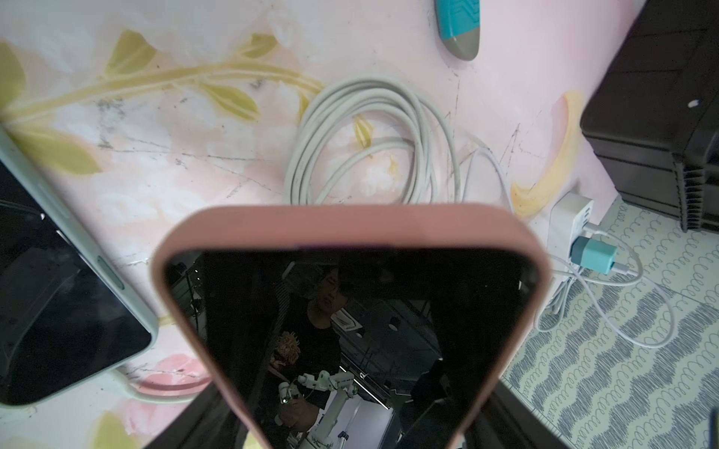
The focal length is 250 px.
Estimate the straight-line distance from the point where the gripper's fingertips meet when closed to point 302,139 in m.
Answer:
0.120

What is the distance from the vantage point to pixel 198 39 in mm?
123

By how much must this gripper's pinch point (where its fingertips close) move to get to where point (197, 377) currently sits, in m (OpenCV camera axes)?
(-0.120, 0.063, 0.096)

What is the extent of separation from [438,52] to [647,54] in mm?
296

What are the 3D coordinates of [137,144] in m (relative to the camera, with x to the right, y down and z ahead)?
(-0.109, -0.035, 0.126)

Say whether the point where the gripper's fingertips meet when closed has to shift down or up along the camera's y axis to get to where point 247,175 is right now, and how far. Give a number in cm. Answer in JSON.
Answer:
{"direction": "up", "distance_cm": 7.5}

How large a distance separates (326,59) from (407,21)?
0.065m

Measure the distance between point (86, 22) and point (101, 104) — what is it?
3.0cm

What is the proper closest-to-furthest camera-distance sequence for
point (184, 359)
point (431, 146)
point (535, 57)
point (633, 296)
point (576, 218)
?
point (184, 359) < point (431, 146) < point (535, 57) < point (576, 218) < point (633, 296)

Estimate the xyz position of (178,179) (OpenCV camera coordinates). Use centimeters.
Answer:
(-9.8, -2.0, 14.0)

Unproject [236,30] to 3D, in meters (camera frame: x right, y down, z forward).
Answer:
(-0.061, -0.090, 0.128)

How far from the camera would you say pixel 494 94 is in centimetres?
23.8

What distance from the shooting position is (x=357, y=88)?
6.39 inches

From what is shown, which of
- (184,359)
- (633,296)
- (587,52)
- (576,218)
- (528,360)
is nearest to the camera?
(184,359)

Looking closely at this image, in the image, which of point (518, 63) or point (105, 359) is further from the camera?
point (518, 63)

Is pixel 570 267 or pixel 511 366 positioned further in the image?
pixel 511 366

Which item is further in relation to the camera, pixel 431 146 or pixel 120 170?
pixel 431 146

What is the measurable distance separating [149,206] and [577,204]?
1.663 feet

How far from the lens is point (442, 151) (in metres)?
0.230

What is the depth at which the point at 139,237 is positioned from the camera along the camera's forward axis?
0.141m

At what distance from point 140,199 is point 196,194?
0.084ft

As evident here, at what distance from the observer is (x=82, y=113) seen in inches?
4.45

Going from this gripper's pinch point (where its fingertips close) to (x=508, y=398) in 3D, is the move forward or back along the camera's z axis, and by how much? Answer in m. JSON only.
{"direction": "back", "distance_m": 0.033}

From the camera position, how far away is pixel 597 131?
32.0cm

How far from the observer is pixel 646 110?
0.916ft

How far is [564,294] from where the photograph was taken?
58.5 centimetres

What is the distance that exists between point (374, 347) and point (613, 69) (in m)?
0.446
